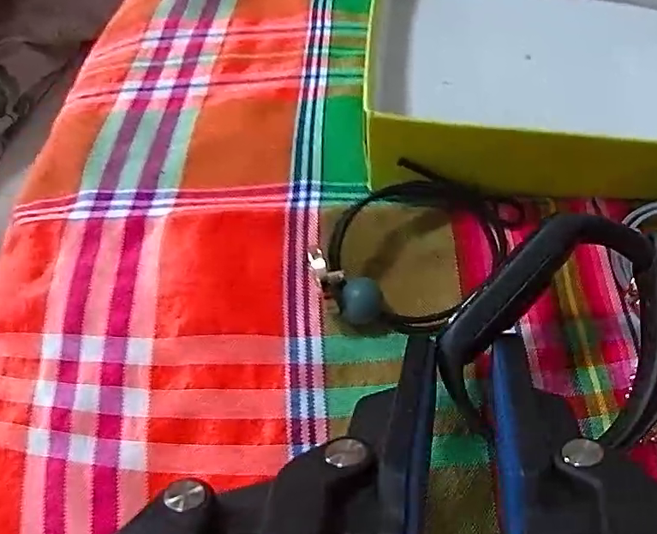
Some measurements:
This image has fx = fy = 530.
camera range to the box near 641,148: 0.136m
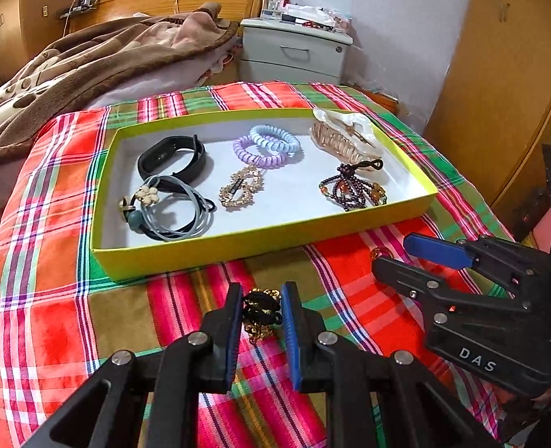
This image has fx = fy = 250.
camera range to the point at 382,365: 0.068m
